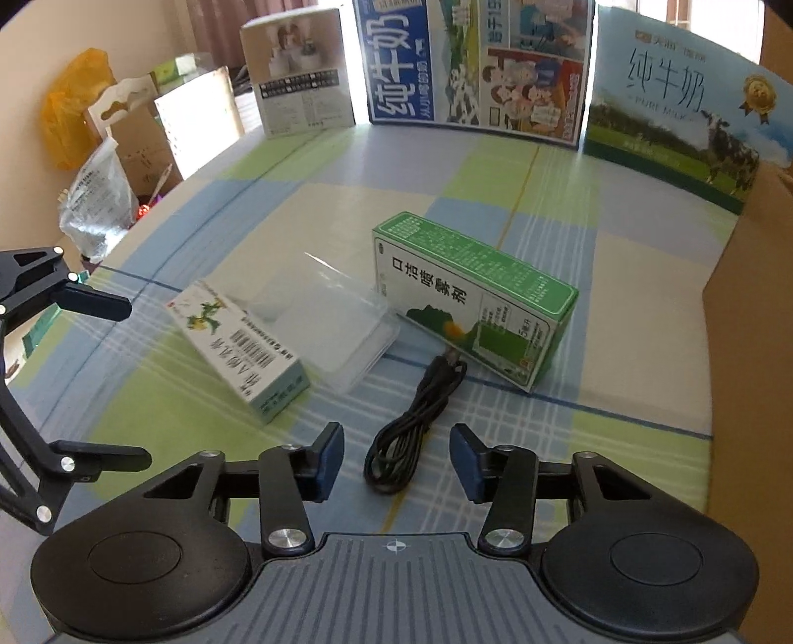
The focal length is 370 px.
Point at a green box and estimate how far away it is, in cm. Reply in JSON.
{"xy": [474, 297], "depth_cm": 17.3}
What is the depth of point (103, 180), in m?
0.723
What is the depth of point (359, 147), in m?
0.396
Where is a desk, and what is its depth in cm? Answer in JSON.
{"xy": [619, 317], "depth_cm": 21.5}
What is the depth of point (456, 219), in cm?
29.0
